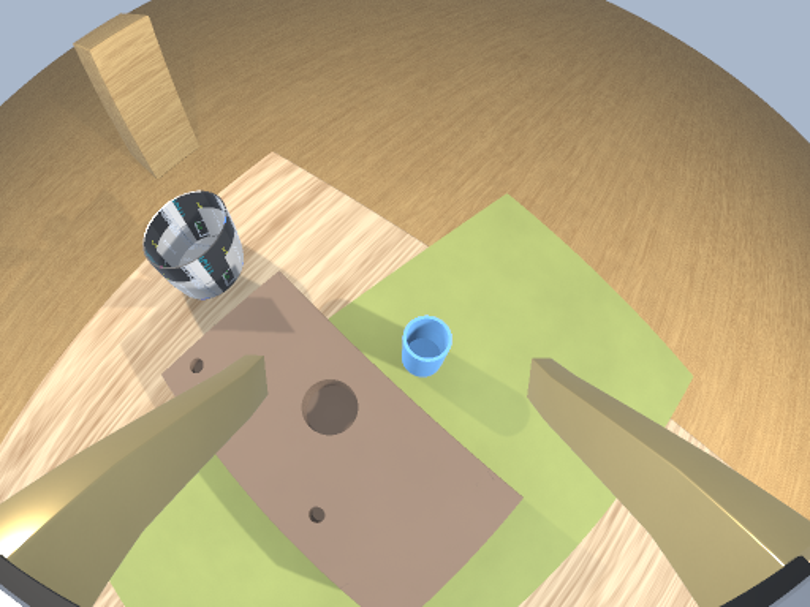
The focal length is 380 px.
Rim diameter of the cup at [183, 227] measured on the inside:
6.9 cm
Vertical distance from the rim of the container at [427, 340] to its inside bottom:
3.2 cm
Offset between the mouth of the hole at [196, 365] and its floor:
0.6 cm
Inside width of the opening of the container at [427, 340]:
2.6 cm
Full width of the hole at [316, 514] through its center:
0.9 cm
